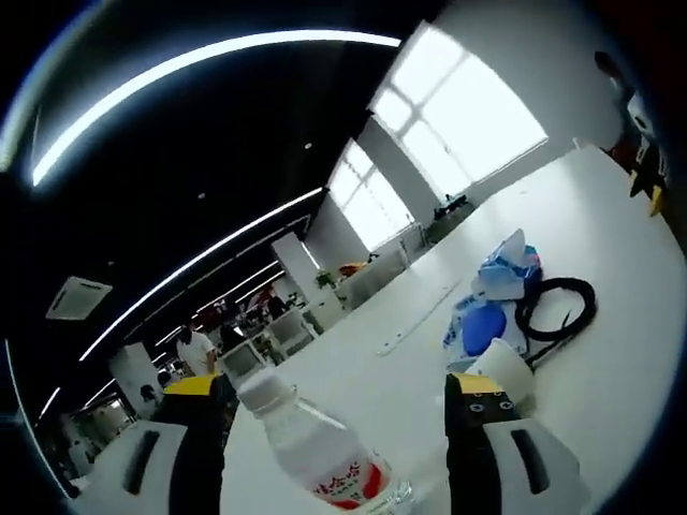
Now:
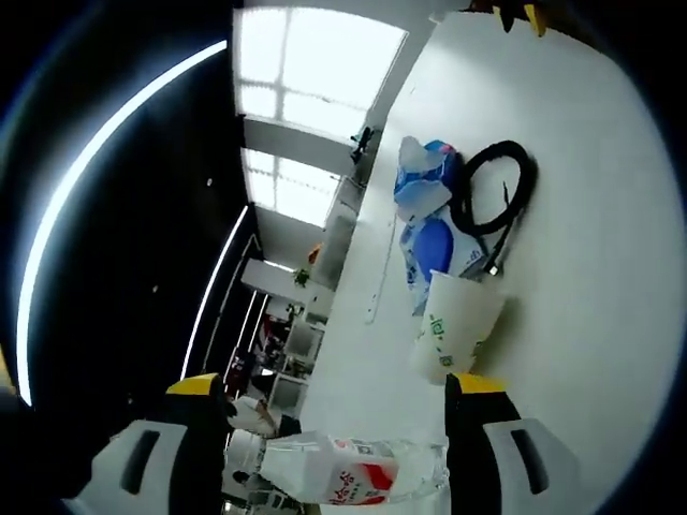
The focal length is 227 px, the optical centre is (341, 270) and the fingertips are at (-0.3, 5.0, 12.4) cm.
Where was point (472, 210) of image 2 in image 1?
[531, 317]
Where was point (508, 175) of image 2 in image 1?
[573, 307]
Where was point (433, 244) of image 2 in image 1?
[485, 324]
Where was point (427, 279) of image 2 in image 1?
[465, 348]
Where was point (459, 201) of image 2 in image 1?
[524, 305]
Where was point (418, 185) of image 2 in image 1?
[504, 271]
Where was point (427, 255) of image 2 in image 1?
[474, 330]
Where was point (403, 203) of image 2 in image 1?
[484, 277]
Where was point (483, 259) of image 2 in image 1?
[524, 355]
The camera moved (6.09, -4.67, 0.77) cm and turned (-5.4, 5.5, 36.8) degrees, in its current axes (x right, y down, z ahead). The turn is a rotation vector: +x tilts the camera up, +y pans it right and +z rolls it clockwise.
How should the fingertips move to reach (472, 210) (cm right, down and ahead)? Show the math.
Match in image 1: (531, 317)
Lens distortion: too large to triangulate
Depth ≈ 25.4 cm
Right of the camera ≈ 17.2 cm
Down from the camera ≈ -7.8 cm
From the fingertips = (right, down, depth) - fingertips = (17.2, -7.8, 25.4) - (-0.3, 5.0, 12.4) = (17.5, -12.8, 13.0) cm
Between the fingers? no
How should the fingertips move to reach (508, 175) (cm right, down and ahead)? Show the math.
Match in image 1: (573, 307)
Lens distortion: too large to triangulate
Depth ≈ 19.5 cm
Right of the camera ≈ 19.6 cm
Down from the camera ≈ -11.1 cm
From the fingertips = (right, down, depth) - fingertips = (19.6, -11.1, 19.5) - (-0.3, 5.0, 12.4) = (19.9, -16.1, 7.1) cm
Between the fingers? no
